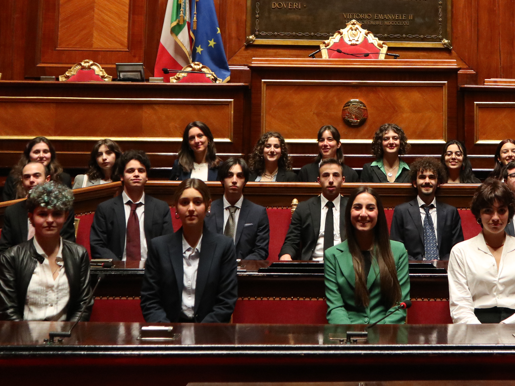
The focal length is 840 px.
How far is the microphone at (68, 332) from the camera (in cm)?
257.8
